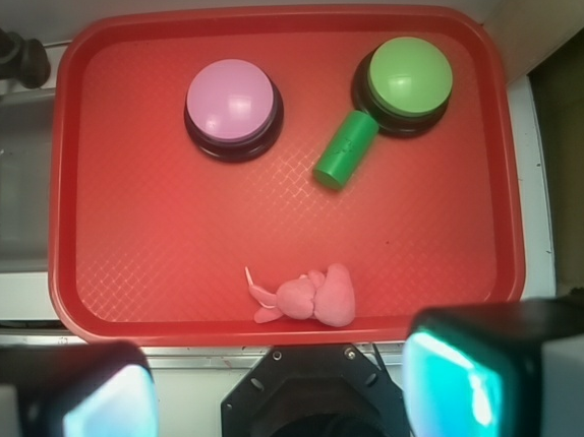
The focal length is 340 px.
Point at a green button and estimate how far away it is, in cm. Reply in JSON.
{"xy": [411, 75], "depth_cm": 27.1}
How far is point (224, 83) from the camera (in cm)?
27.3
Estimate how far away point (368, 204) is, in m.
0.30
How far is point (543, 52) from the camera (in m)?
0.25
